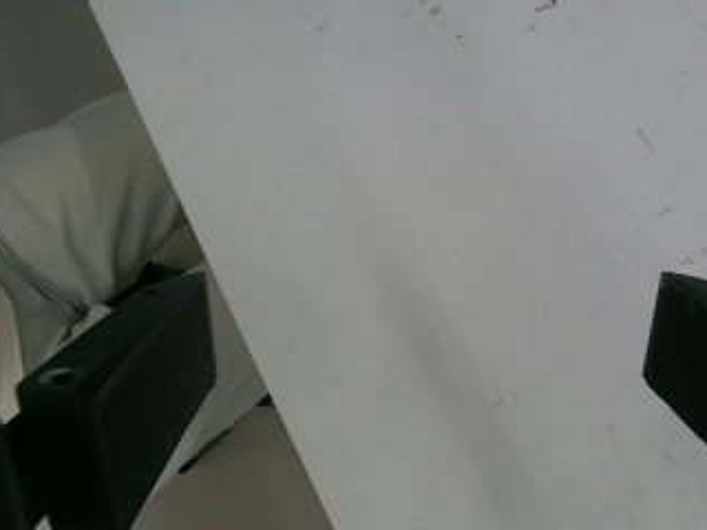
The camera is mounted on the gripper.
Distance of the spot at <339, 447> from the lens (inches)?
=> The camera is separated from the spot at <339, 447> by 9.4 in.
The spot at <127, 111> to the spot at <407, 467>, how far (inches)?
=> The real-world distance between the spot at <127, 111> and the spot at <407, 467> is approximately 16.2 in.
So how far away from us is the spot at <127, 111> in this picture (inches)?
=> The spot at <127, 111> is at a depth of 18.2 in.
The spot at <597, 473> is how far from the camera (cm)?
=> From the viewpoint of this photo, the spot at <597, 473> is 21.6 cm away.
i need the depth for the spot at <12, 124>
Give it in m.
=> The depth of the spot at <12, 124> is 1.082 m.
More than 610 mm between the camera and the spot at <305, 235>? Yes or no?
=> No.
